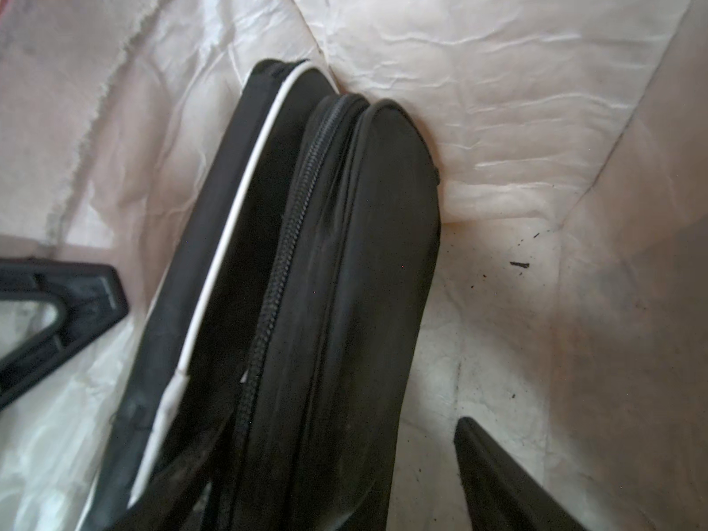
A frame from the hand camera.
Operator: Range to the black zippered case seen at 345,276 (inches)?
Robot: 4.2 inches
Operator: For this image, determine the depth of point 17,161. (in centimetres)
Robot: 7.9 centimetres
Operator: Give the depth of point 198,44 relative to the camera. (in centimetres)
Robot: 11.5 centimetres
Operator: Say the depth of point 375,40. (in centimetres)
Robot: 12.6 centimetres
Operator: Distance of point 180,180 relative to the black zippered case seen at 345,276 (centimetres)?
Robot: 7.5 centimetres
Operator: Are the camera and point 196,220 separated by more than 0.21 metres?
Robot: no
